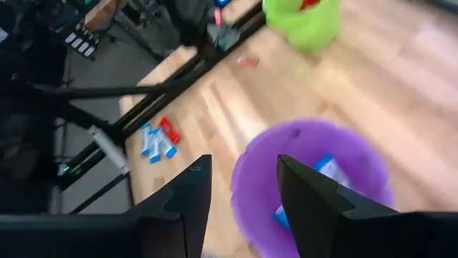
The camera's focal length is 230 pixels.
> Is the purple bucket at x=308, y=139 to your left, gripper-wise?
No.
> distance from camera to the purple bucket? A rough figure will do.
0.33 m.
